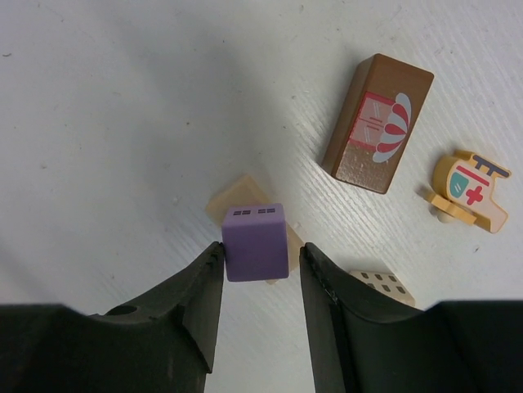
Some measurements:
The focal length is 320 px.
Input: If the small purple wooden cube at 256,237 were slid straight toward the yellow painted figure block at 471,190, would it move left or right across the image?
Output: right
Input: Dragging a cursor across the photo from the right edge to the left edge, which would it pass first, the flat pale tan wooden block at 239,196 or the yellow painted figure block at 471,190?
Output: the yellow painted figure block
